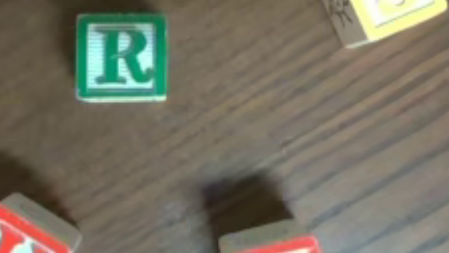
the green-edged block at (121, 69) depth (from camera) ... 214 millimeters
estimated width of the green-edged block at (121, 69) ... 30 millimeters
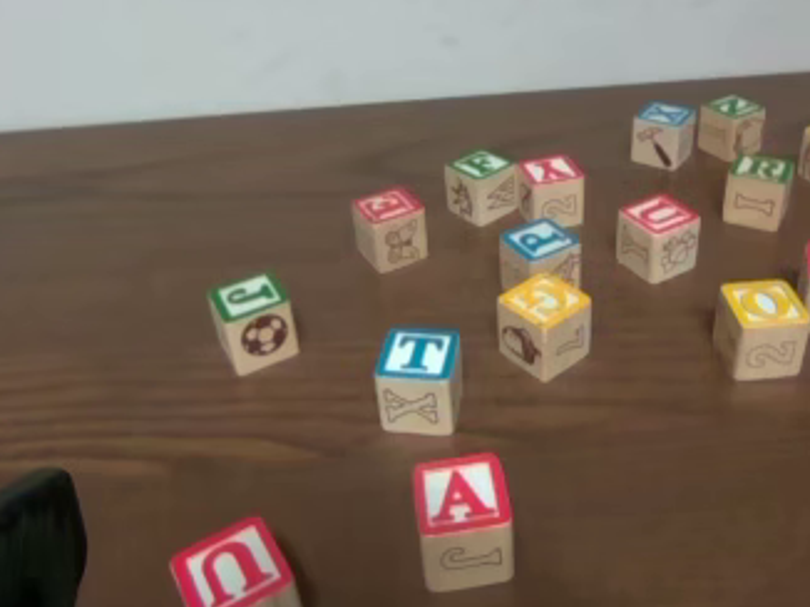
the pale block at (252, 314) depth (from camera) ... 350 millimeters
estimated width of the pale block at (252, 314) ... 30 millimeters
